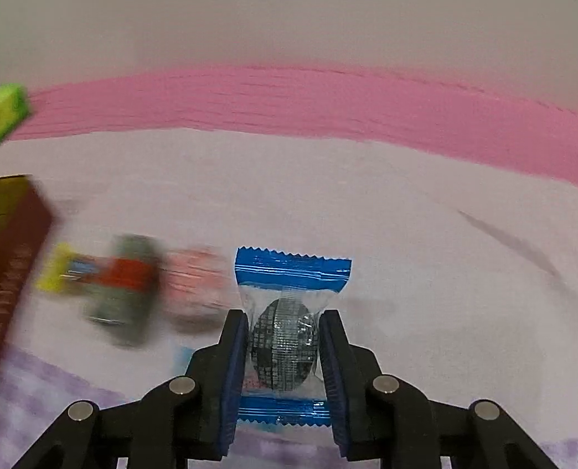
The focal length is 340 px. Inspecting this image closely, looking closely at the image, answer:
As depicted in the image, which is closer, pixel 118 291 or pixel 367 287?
pixel 118 291

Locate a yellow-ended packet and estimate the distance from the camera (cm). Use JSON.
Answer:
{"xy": [61, 270], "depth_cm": 19.4}

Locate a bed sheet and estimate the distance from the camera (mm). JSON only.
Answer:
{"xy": [396, 212], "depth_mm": 240}

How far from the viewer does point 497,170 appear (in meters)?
0.270

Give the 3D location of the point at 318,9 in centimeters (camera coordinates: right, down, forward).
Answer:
(3.5, -25.4, 32.4)

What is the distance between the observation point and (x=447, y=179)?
0.857 ft

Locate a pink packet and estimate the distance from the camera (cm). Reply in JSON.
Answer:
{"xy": [196, 289], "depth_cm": 18.0}

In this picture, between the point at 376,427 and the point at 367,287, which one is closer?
the point at 376,427

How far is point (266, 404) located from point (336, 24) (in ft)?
1.252

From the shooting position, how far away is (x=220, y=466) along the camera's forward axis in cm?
13.9

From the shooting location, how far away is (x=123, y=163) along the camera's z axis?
0.290 meters

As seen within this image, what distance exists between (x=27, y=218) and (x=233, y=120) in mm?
212

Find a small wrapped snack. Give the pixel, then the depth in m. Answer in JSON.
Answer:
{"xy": [285, 339], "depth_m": 0.107}

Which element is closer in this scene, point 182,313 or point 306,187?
point 182,313

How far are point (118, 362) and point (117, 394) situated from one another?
0.78 inches

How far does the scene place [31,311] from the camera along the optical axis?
0.630ft

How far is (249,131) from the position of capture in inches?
12.15

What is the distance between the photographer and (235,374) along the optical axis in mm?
87

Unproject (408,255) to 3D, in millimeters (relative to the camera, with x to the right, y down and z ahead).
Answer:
(79, 14, 215)

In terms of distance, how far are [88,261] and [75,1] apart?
15.83 inches

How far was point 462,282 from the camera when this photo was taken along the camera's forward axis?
0.656ft
